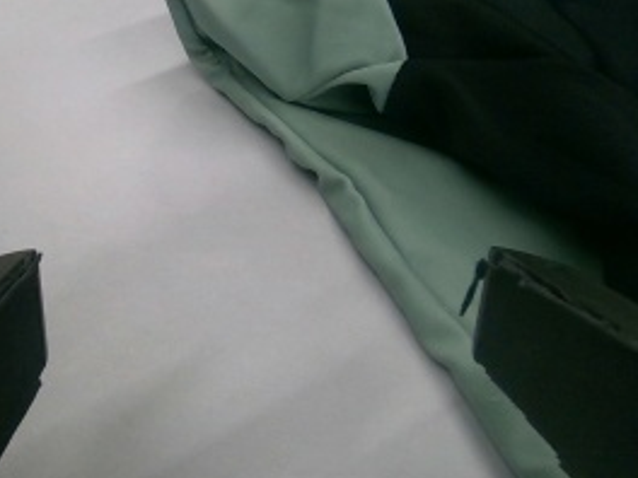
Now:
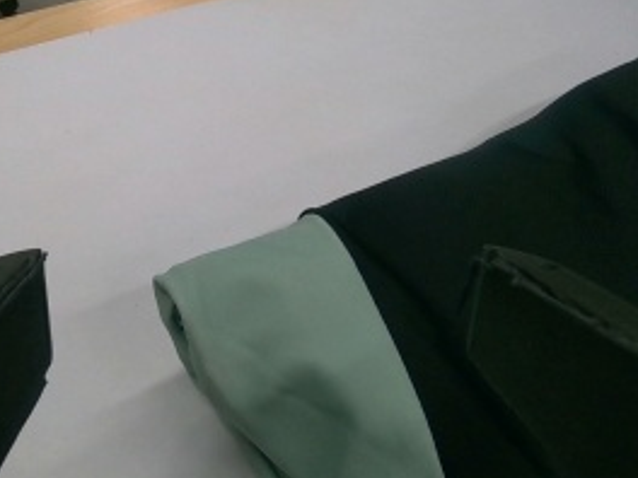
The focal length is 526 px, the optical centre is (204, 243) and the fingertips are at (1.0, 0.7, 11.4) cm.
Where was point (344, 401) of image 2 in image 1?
out of view
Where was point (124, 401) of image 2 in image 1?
[133, 84]
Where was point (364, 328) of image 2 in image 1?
out of view
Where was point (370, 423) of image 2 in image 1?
out of view
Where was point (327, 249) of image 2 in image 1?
out of view
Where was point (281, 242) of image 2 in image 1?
out of view
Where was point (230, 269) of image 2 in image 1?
out of view
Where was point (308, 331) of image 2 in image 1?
out of view
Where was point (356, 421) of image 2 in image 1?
out of view
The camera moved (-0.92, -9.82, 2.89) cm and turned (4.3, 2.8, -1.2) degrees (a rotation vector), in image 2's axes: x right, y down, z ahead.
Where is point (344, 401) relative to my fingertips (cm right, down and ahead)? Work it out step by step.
In image 1: out of view, so can't triangulate
Depth ≈ 12.4 cm
Right of the camera = (x - centre x) · depth / focal length = (344 - 204) · 12.4 / 526 = 3.3 cm
Down from the camera = (y - centre y) · depth / focal length = (401 - 243) · 12.4 / 526 = 3.7 cm
From the fingertips = (right, down, depth) - fingertips = (3.3, 3.7, 12.4) - (1.0, 0.7, 11.4) = (2.3, 3.0, 1.0) cm
Would the fingertips close on that exact spot? no
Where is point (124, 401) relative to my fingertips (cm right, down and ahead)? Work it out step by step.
In image 1: (133, 84)
Lens distortion: small
Without the rotation = (133, 84) rotated by (-4.3, -2.8, 1.2) degrees = (111, 123)
Parallax in y = 123 - 401 = -278 px
Pixels from centre = 123 - 243 = -120 px
Depth = (focal length · move down - pixels from centre · move ahead) / parallax = (526 · (-9.82) - (-120) · 2.89) / (-278) = (-5165.32 - (-346.8)) / (-278) = -4818.52 / (-278) = 17.3 cm
Right of the camera = (x - centre x) · depth / focal length = (124 - 204) · 17.3 / 526 = -2.6 cm
Down from the camera = (y - centre y) · depth / focal length = (401 - 243) · 17.3 / 526 = 5.2 cm
From the fingertips = (right, down, depth) - fingertips = (-2.6, 5.2, 17.3) - (1.0, 0.7, 11.4) = (-3.6, 4.5, 5.9) cm
Would the fingertips close on that exact spot? no
